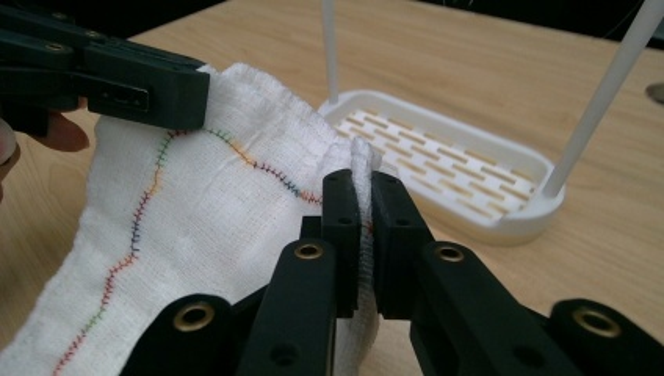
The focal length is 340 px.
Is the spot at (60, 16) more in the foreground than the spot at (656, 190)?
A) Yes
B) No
A) Yes
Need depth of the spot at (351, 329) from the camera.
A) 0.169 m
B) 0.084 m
B) 0.084 m
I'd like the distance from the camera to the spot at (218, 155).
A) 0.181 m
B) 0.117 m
B) 0.117 m
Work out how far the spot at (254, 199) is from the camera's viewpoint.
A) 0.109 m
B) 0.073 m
A) 0.109 m
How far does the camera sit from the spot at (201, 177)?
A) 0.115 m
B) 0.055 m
A) 0.115 m
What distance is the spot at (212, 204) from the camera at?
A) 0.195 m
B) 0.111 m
B) 0.111 m
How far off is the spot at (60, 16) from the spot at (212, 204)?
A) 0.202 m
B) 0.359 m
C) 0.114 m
C) 0.114 m
